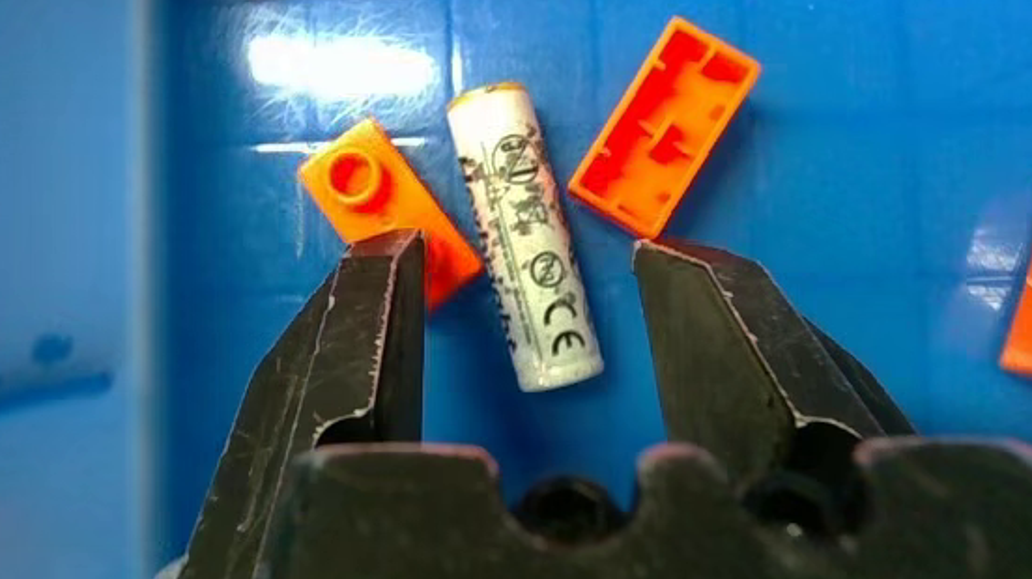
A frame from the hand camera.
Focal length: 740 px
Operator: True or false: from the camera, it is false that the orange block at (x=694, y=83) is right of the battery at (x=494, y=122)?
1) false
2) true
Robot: 1
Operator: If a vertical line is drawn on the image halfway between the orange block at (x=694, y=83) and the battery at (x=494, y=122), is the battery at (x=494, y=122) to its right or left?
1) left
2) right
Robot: 1
